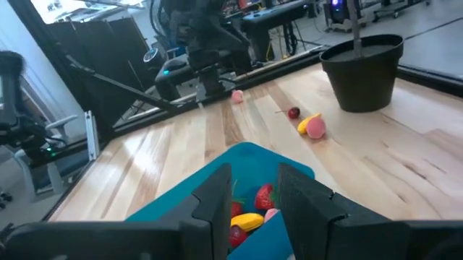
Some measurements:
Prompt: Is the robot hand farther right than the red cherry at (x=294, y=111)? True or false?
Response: false

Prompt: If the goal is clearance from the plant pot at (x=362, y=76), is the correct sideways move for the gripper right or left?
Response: left

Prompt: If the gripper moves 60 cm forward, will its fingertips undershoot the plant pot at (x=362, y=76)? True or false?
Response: false

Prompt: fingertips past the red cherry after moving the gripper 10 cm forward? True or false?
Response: false

